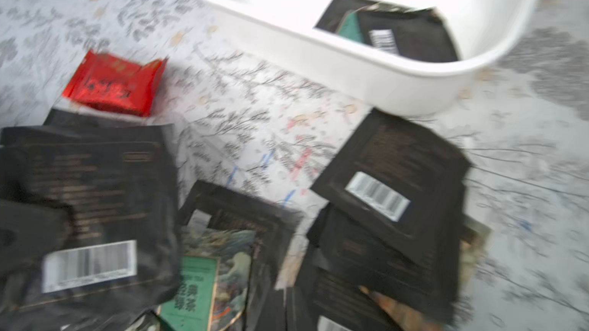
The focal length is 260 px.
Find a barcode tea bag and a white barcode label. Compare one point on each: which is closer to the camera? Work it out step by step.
Barcode tea bag: at (392, 176), depth ≈ 17.2 cm
White barcode label: at (80, 266), depth ≈ 12.0 cm
Depths: 12.0 < 17.2
Answer: white barcode label
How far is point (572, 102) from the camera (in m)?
0.188
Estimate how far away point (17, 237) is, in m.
0.108
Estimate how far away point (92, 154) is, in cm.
13.1
